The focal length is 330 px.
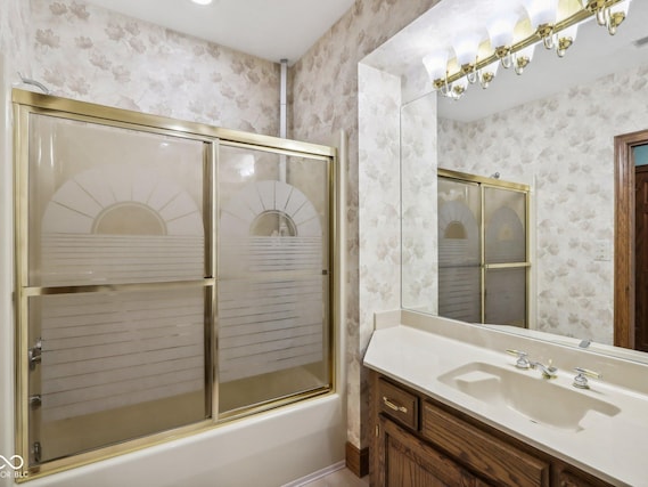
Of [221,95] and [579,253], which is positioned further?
[221,95]

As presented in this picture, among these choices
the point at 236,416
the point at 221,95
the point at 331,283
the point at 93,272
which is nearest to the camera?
the point at 93,272

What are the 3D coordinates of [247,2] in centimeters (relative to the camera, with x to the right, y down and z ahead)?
(-43, -137, 192)

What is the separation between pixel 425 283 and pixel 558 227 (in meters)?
0.75

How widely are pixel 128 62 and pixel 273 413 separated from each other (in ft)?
7.36

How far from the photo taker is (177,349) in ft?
5.26

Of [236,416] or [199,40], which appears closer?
[236,416]

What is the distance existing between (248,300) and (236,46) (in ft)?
5.96

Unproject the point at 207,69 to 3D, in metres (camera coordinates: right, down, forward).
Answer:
(-0.81, -1.22, 2.36)

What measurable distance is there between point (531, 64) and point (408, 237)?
1.02 metres

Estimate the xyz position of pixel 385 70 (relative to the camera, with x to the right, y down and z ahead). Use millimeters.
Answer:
(362, -1011, 1923)

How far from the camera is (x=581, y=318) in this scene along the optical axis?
1.27 metres

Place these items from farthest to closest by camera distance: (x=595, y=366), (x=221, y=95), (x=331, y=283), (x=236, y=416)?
(x=221, y=95)
(x=331, y=283)
(x=236, y=416)
(x=595, y=366)

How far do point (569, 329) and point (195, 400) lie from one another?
170 cm

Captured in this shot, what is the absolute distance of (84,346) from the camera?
4.73 ft

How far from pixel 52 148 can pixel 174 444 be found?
4.41 feet

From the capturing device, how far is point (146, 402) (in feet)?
5.08

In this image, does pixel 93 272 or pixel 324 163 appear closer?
pixel 93 272

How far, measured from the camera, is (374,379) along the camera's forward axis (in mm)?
1534

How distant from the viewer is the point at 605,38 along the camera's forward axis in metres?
1.16

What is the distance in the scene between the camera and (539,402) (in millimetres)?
1186

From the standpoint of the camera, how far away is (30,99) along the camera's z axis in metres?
1.31

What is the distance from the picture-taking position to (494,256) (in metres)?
1.60
